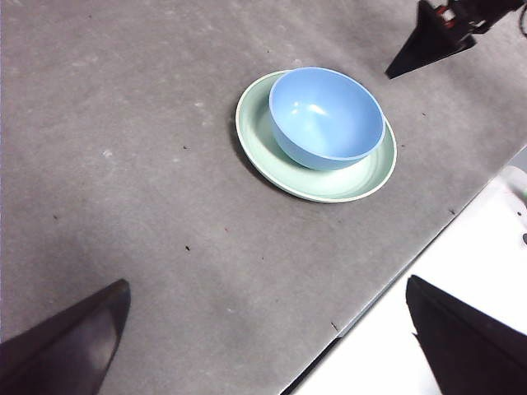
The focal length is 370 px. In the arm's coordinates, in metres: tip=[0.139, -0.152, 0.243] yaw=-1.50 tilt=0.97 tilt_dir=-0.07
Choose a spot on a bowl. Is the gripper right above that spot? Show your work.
Bowl: pixel (324, 114)
Going straight down, the gripper lands at: (219, 388)
Offset right in the picture ~ 0.111 m
Offset up in the picture ~ 0.310 m
Picture right, in the arm's axes = (cos(yaw), sin(yaw)) = (cos(-1.50), sin(-1.50)) = (0.071, -0.997)
Picture up, in the arm's axes = (-sin(yaw), cos(yaw)) = (0.997, 0.071)
Move = offset right * picture right + offset up * picture up = 0.111 * (0.071, -0.997) + 0.310 * (0.997, 0.071) = (0.317, -0.089) m
Goal = tip + move = (0.139, -0.152) + (0.317, -0.089) = (0.456, -0.241) m
Length of the move = sqrt(0.317**2 + (-0.089)**2) = 0.329 m
Lined up (within 0.02 m)? 0.329 >= 0.02, so no
